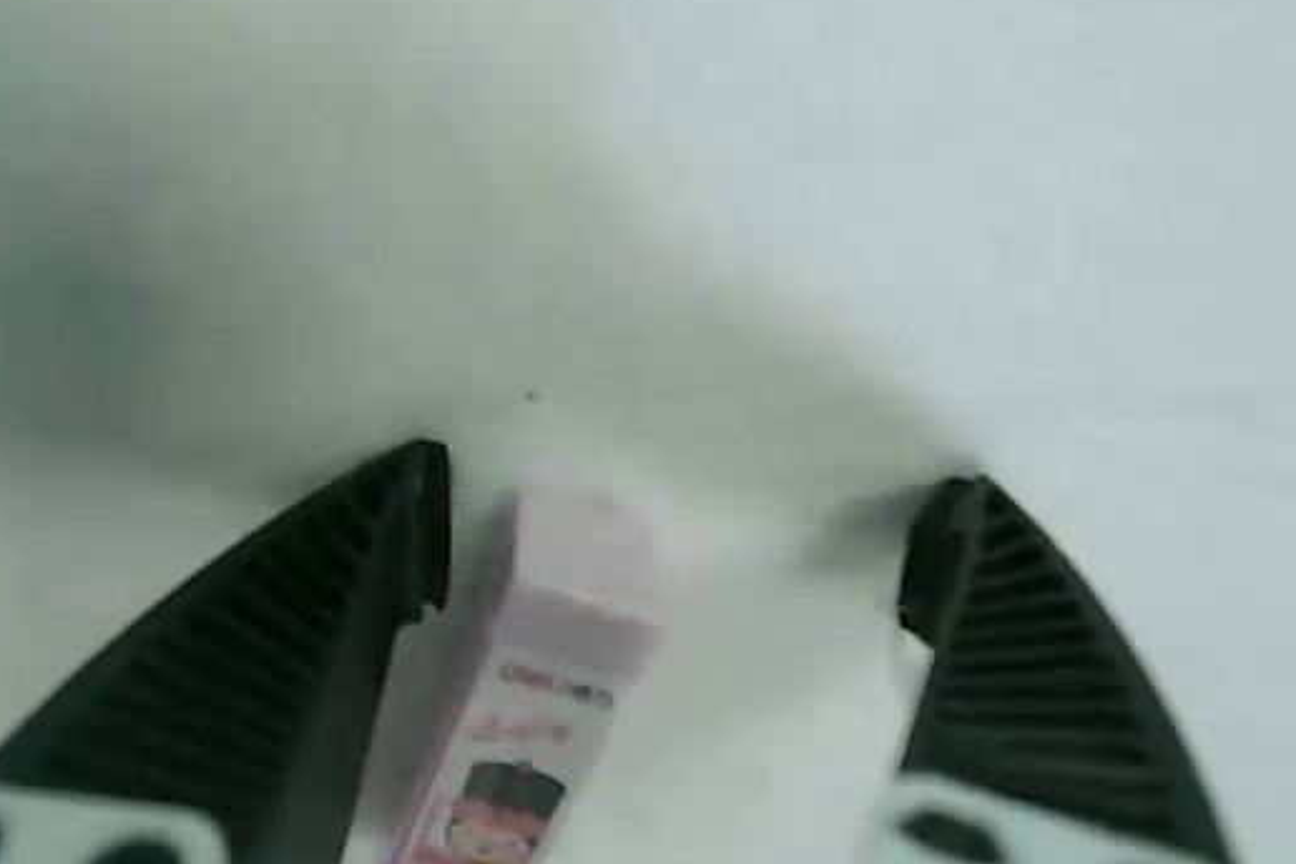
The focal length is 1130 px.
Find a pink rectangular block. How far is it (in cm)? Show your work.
Location: (568, 644)
Edge pixels: (464, 703), (599, 751)
Size in the image = sqrt((599 - 464)^2 + (751 - 703)^2) = 143 px
True size ≈ 1.6 cm
Depth = focal length * true size / size in the image = 1130 * 1.6 / 143 = 12.6 cm
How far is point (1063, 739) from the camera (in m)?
0.084
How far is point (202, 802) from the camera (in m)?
0.084
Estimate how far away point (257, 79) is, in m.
0.109
